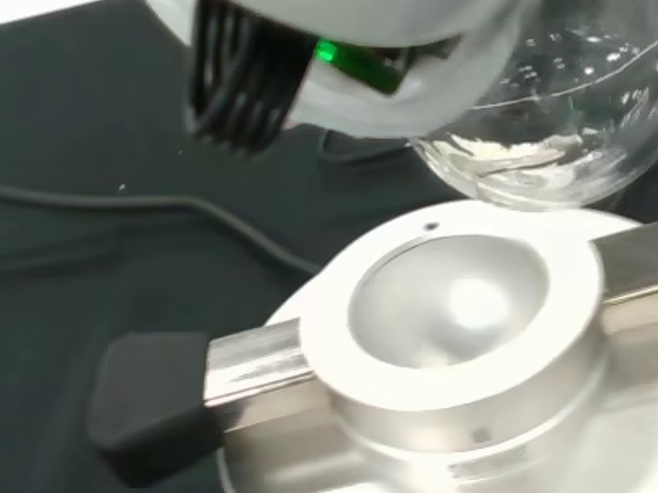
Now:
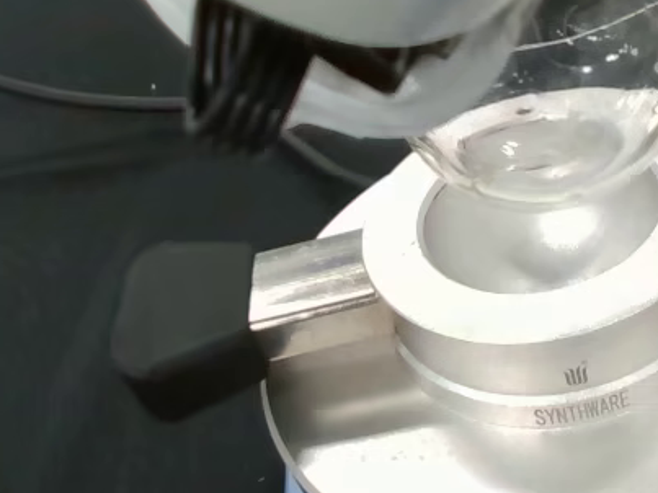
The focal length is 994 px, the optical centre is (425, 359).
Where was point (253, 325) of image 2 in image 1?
[209, 402]
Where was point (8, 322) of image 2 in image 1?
out of view
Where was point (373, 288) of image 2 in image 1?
[309, 366]
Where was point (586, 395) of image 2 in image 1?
[492, 451]
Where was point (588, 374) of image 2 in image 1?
[491, 433]
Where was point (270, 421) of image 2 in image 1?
[227, 485]
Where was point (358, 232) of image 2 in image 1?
[296, 320]
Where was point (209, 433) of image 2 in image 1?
out of view
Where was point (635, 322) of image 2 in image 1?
[527, 388]
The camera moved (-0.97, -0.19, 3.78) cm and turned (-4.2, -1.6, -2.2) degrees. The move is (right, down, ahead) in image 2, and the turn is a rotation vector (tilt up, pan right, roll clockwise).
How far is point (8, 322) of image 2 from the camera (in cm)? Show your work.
Same point in image 1: out of view, so can't triangulate
Depth by eye ≈ 42.1 cm
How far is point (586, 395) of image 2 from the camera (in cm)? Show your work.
Same point in image 1: (492, 451)
Lens distortion: small
Corrected for the turn = (492, 451) rotated by (4.2, 1.6, 2.2) degrees = (517, 381)
Disparity in x = 517 − 586 = -69 px
Pixels from centre = 517 − 425 = 92 px
Depth = (focal length × move right − pixels from centre × move ahead) ÷ disparity = (994 × (-0.97) − 92 × 3.78) ÷ (-69) = (-964.18 − 347.76) ÷ (-69) = -1311.94 ÷ (-69) = 19.0 cm
